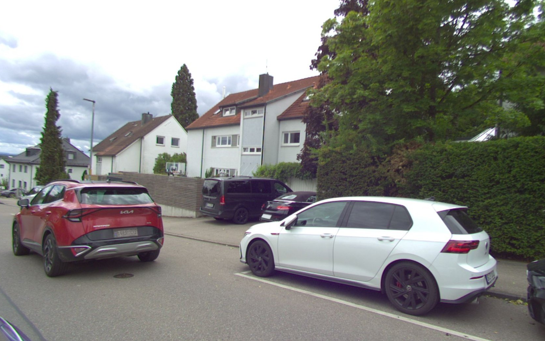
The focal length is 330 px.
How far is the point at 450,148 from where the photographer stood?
7690 millimetres

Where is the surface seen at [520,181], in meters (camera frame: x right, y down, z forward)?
(5.03, 0.22, 6.51)

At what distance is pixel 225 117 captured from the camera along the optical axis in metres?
29.4

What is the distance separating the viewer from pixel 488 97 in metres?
8.98

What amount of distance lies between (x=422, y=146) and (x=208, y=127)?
23.4 meters

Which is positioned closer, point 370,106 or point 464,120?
point 464,120

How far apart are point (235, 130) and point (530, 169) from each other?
2243cm

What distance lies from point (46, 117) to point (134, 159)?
11993 millimetres

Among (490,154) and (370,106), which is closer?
(490,154)

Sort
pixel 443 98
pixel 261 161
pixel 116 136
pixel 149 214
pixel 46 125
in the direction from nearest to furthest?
pixel 149 214
pixel 443 98
pixel 261 161
pixel 46 125
pixel 116 136

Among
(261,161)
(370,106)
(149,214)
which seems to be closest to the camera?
(149,214)

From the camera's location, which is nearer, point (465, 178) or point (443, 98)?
point (465, 178)

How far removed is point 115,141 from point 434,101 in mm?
43473

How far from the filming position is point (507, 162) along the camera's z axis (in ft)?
21.8

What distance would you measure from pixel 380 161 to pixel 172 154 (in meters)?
34.7

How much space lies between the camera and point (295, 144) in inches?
864

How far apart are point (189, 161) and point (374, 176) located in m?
26.0

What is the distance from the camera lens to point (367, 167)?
8.91 metres

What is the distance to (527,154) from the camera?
21.1 feet

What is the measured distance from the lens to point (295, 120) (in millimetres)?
21949

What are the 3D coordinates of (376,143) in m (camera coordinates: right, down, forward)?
(2.88, -0.73, 8.98)

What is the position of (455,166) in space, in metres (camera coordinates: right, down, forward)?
(4.13, -0.09, 7.30)

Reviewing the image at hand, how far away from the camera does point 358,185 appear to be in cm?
897
